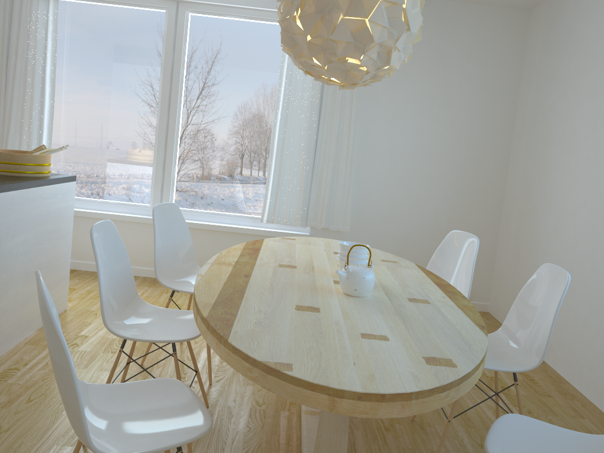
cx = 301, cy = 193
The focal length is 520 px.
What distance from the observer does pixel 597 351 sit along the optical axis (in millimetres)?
3082

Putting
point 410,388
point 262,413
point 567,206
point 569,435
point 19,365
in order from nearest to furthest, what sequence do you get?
point 410,388
point 569,435
point 262,413
point 19,365
point 567,206

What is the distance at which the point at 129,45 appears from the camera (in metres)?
4.63

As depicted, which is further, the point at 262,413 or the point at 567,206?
the point at 567,206

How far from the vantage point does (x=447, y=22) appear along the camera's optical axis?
4538 mm

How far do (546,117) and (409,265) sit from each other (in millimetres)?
1990

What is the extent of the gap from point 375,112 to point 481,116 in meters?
0.94

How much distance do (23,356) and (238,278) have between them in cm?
153

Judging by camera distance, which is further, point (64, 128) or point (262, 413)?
point (64, 128)

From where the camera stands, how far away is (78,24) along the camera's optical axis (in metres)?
4.61

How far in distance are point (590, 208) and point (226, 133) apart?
2.94 m

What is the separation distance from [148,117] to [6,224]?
82.3 inches

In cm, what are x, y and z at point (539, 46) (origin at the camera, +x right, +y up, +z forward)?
(195, 121, 429)

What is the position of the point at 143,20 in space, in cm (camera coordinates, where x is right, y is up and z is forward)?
(-140, 153, 461)

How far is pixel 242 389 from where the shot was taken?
2.78m

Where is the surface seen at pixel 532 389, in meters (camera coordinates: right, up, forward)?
(1.40, -1.19, 3.18)

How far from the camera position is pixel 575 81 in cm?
366

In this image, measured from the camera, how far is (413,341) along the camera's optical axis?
169 centimetres

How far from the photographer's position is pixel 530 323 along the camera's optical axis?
243cm

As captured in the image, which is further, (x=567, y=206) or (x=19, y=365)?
(x=567, y=206)

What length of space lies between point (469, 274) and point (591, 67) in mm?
1668

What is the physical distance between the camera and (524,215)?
4.25 meters

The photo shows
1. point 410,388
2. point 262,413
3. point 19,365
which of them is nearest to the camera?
point 410,388
